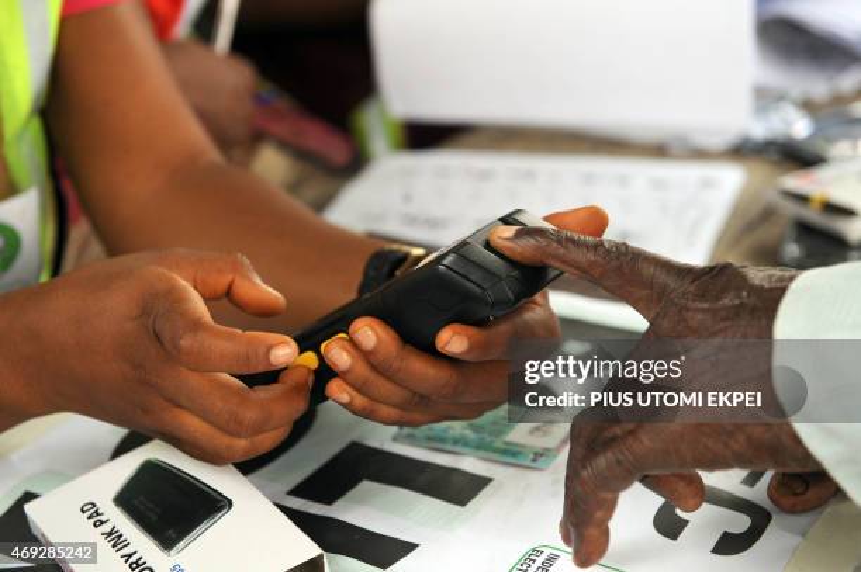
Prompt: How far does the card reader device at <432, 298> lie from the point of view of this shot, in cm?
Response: 71.1

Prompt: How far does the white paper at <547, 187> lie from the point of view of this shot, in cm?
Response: 108.9

